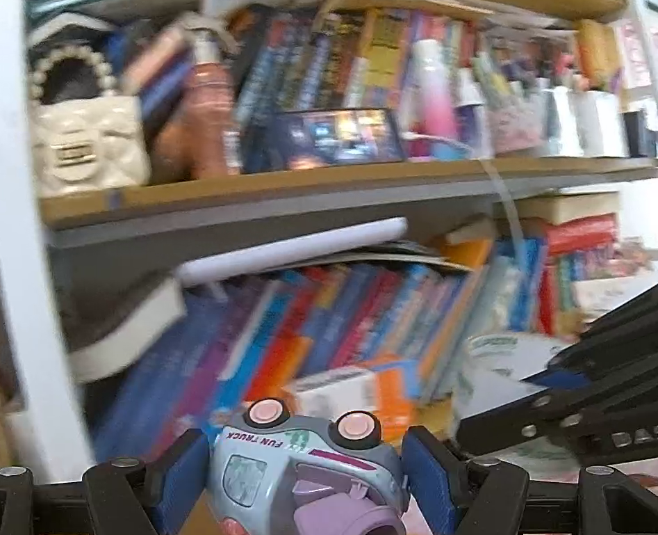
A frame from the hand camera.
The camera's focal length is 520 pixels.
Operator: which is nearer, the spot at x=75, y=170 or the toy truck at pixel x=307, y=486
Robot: the toy truck at pixel x=307, y=486
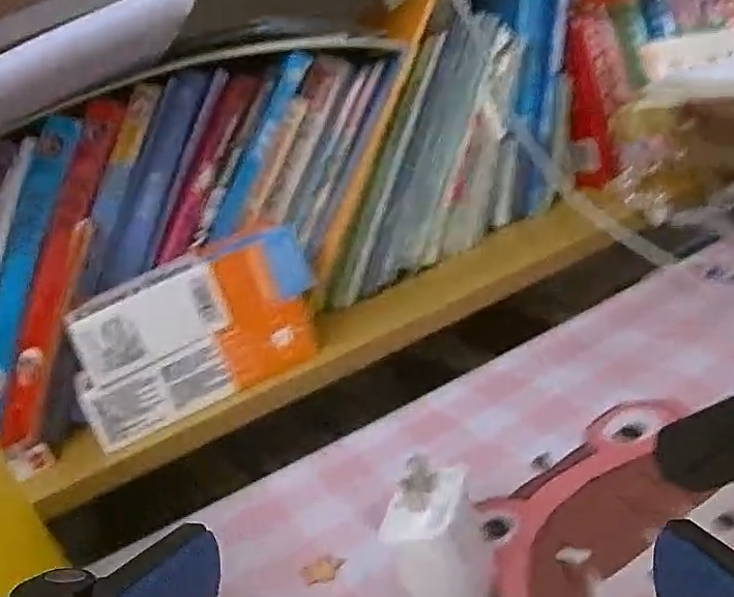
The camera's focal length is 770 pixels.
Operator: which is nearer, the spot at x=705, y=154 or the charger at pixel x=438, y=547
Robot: the charger at pixel x=438, y=547
